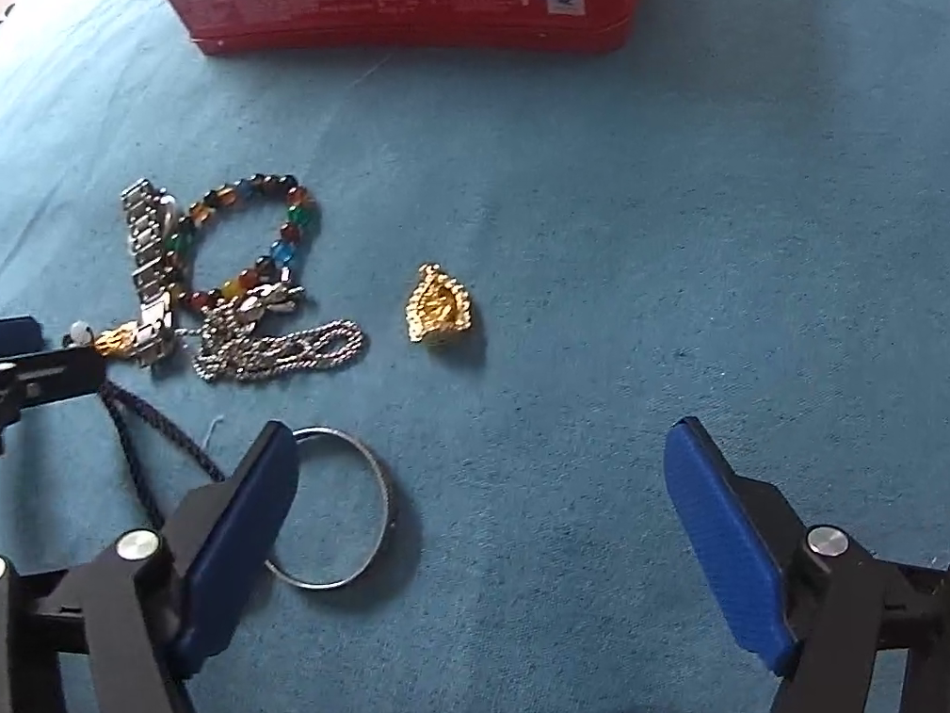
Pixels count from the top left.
Q: If the robot turns its camera a little to the left, does the blue cloth near (812, 215) move toward the middle of the view?
A: no
Q: If a cloth were dragged sideways across the view toward the right, which would be the final one it met, the gold pendant or the steel watch?
A: the gold pendant
Q: If the steel watch were knocked directly away from the gold pendant, would it slide toward the left or right edge of the picture?
A: left
